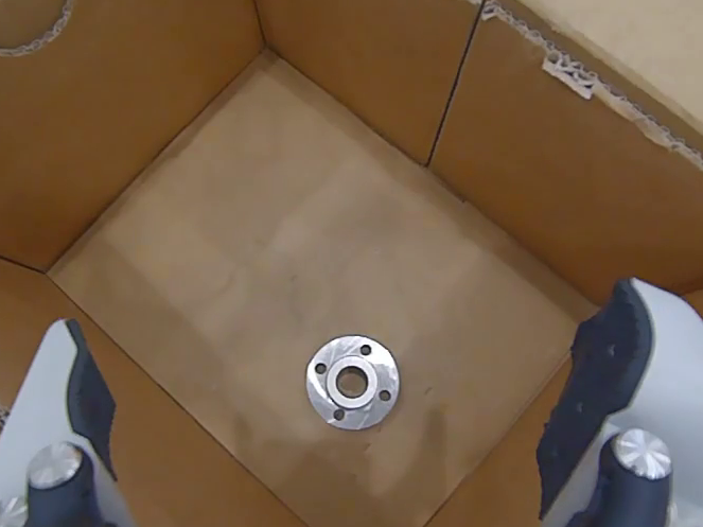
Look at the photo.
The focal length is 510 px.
teleop here, will the round metal flange near 351,376 fit between the pads at 0.04 meters open? (yes/no) Answer: no
Which object lies further away from the lens, the round metal flange near 351,376 or the box near 417,54? Answer: That's the round metal flange.
